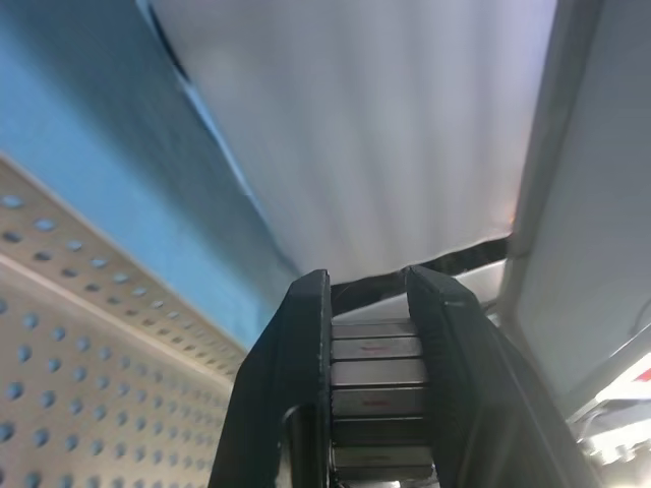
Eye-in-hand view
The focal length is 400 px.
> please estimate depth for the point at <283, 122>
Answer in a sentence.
Along the camera's viewing axis, the point at <283, 122> is 0.558 metres out.
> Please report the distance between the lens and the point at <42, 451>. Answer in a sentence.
In this image, the depth of the point at <42, 451> is roughly 0.149 metres.
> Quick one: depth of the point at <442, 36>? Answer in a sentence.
Relative to the camera, the point at <442, 36> sits at a depth of 0.515 metres.
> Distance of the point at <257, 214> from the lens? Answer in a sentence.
The distance between the lens and the point at <257, 214> is 0.646 metres.
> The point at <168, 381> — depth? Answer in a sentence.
Along the camera's viewing axis, the point at <168, 381> is 0.243 metres out.
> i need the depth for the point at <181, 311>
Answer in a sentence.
In camera coordinates, the point at <181, 311> has a depth of 0.230 metres.
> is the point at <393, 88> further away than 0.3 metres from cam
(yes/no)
Yes
